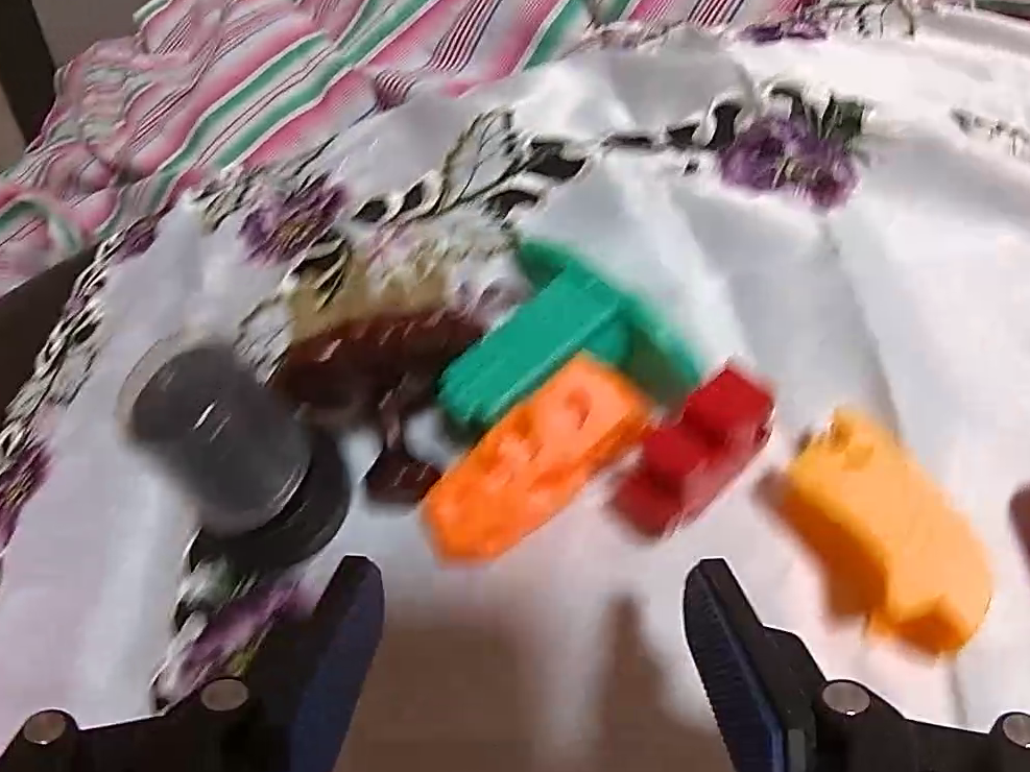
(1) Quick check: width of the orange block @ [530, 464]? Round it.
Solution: It's about 0.03 m across.
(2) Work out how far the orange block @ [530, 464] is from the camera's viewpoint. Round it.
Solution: 0.16 m from the camera.
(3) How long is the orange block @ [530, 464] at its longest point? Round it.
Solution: 0.07 m, roughly.
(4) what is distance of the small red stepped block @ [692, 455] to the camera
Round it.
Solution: Estimated at 0.15 m.
